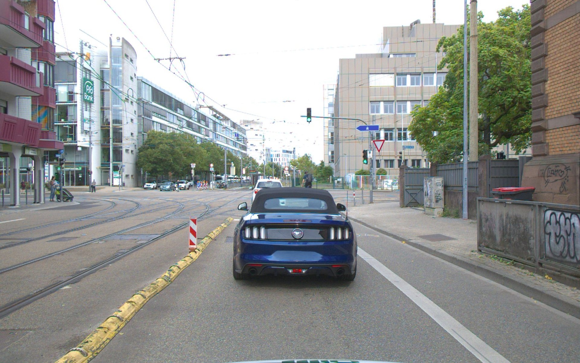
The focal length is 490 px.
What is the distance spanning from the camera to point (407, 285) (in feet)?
24.2

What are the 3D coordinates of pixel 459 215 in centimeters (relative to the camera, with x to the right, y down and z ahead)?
(571, 121, 1687)

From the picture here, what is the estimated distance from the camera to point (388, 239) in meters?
13.1

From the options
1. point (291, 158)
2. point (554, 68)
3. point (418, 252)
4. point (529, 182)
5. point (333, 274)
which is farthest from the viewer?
point (291, 158)

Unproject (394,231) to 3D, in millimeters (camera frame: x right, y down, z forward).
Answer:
(2910, 1470, 14174)

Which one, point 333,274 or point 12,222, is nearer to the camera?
point 333,274

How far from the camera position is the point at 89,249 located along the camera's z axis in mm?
10818

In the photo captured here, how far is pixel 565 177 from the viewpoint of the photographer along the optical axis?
10972 mm

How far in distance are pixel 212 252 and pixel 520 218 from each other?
600 centimetres

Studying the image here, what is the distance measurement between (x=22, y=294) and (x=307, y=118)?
23.8 m

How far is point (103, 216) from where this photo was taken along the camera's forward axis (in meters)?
20.8

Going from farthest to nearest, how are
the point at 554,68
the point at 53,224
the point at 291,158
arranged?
the point at 291,158, the point at 53,224, the point at 554,68

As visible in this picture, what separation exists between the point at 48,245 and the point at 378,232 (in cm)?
899

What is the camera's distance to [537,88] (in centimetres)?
1230

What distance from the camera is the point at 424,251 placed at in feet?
35.8

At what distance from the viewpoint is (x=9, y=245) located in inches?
460

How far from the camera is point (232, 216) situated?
65.3 feet

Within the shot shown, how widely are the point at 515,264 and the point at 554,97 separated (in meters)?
5.44

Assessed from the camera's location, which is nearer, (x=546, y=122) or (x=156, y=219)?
(x=546, y=122)

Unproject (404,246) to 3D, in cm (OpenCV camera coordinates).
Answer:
(266, 155, 1174)

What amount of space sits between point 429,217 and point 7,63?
2177 cm

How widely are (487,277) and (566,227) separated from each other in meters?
1.58

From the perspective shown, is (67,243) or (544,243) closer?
(544,243)
